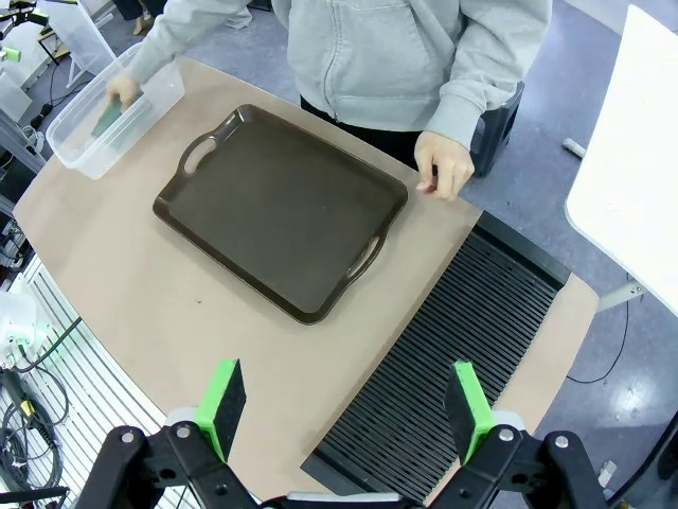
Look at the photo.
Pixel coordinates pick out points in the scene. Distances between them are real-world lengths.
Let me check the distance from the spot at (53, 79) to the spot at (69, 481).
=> roughly 9.6 feet
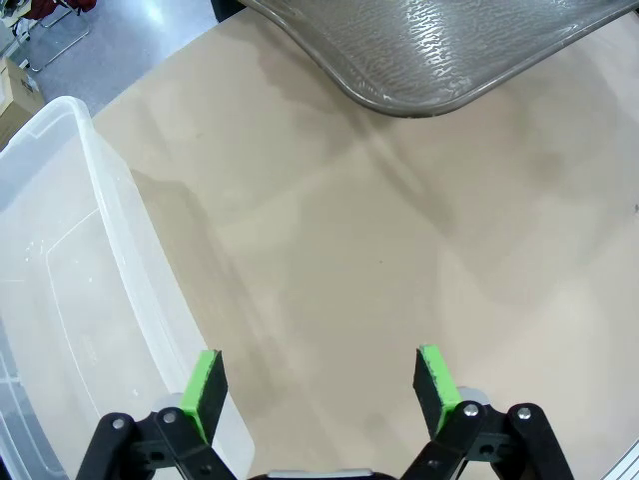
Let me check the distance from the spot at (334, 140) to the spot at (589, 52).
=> roughly 1.0 feet
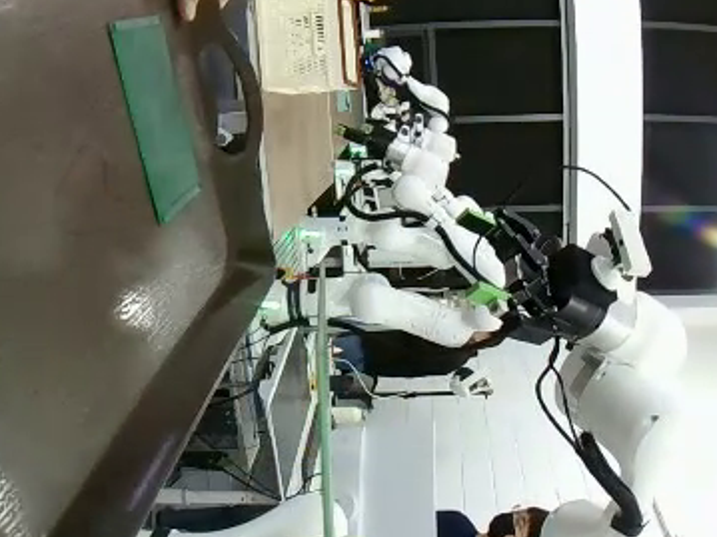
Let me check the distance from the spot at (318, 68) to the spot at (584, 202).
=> roughly 14.2 feet
